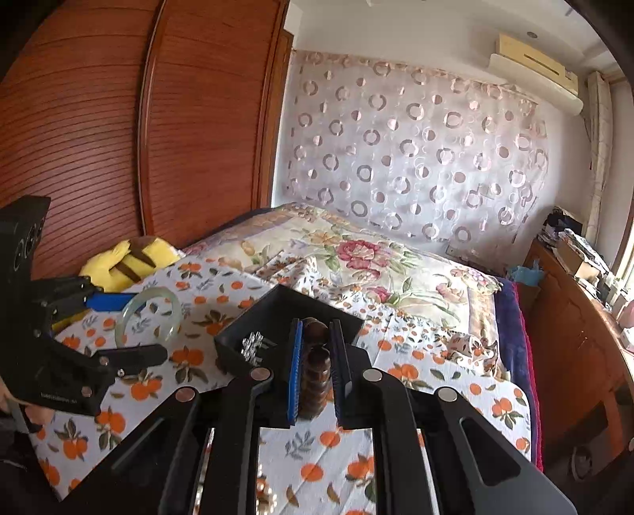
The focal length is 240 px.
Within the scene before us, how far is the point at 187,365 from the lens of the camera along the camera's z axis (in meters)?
0.25

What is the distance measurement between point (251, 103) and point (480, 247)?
194.8 centimetres

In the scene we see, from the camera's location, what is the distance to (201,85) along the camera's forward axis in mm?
717

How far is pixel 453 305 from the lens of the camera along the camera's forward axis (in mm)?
879

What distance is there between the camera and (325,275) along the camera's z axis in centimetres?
97.1

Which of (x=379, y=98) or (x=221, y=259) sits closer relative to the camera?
(x=221, y=259)

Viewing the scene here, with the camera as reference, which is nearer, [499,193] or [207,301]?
[207,301]

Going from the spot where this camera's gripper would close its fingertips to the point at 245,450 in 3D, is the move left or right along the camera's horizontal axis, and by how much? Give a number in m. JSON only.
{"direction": "left", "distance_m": 0.019}

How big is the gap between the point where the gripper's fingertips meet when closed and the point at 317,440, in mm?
157

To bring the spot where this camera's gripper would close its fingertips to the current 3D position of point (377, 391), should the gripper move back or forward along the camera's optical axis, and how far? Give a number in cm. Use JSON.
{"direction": "back", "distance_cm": 5.9}

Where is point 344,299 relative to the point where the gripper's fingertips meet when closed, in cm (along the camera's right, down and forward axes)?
(9.5, 7.0, 66.2)

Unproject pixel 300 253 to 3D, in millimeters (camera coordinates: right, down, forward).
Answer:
(-68, -62, 1083)

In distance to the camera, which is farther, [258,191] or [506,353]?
[258,191]

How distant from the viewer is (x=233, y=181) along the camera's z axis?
115.9 cm

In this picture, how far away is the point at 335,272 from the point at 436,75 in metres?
1.78

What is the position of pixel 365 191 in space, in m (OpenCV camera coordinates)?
(0.433, -0.653, 2.000)

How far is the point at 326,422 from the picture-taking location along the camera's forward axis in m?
0.22

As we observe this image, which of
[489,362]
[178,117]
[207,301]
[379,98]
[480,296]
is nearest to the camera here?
[207,301]

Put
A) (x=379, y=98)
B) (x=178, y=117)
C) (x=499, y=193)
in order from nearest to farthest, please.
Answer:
(x=178, y=117) → (x=499, y=193) → (x=379, y=98)

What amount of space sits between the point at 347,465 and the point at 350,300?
25.60 inches

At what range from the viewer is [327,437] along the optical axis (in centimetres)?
20.7

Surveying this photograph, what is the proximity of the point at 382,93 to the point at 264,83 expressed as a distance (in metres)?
1.08

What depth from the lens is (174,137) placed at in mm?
736

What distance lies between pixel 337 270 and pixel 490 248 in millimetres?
1514

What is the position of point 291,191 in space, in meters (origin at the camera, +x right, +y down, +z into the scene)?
(-0.234, -0.737, 2.297)

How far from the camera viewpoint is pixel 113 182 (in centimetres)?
59.8

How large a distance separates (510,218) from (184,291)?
2148mm
